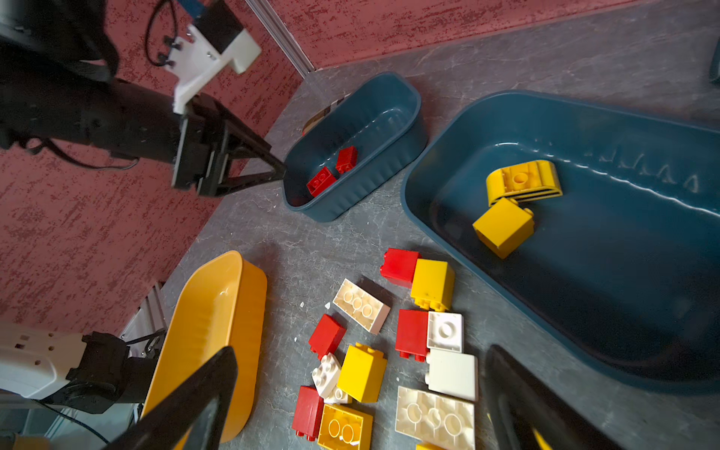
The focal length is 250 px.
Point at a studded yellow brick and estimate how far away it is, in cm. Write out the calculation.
Pixel: (433, 280)
Endpoints: (412, 282), (453, 288)
Span in pixels = sqrt((453 - 412)^2 + (288 - 282)^2) = 41 px
Actual span ≈ 4.0 cm
Distance from the camera = focal length * actual span / span in pixels = 250 * 4.0 / 41 = 24.4 cm
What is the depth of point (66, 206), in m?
0.540
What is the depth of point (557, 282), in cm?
21.8
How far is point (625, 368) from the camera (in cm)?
17.4
